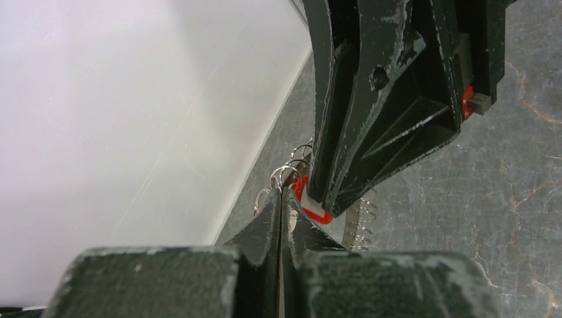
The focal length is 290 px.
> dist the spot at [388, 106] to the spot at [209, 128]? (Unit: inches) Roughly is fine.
27
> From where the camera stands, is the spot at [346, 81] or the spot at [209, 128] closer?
spot at [346, 81]
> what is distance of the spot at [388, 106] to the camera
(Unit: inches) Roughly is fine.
5
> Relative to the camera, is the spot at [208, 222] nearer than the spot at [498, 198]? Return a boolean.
false
